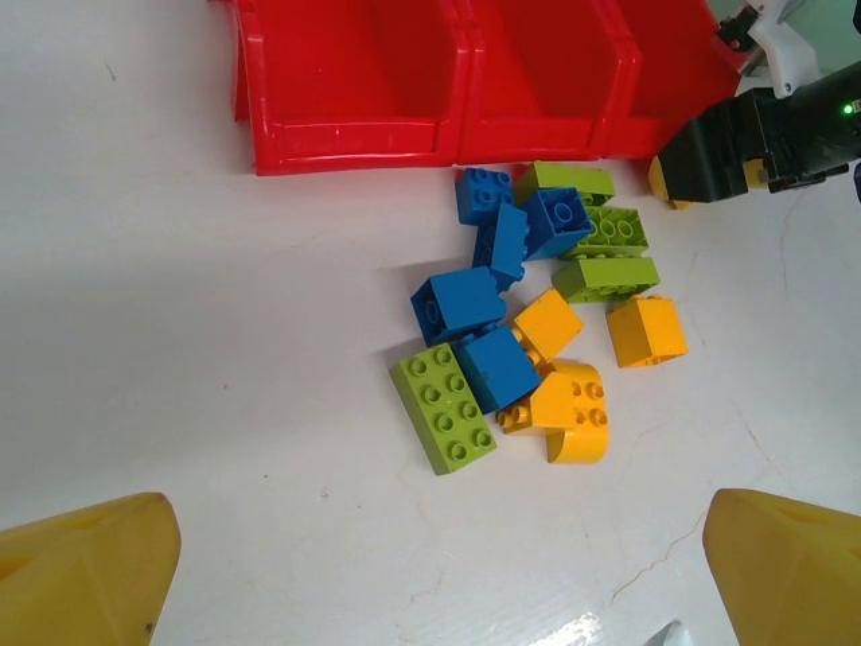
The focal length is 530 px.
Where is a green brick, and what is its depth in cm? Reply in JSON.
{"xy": [428, 380], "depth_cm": 27.8}
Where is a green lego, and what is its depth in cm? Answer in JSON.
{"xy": [593, 182], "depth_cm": 36.1}
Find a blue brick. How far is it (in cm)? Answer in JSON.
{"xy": [455, 303], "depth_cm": 28.7}
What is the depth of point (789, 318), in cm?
44.2
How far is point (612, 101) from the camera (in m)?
0.361
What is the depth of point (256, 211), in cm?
29.6
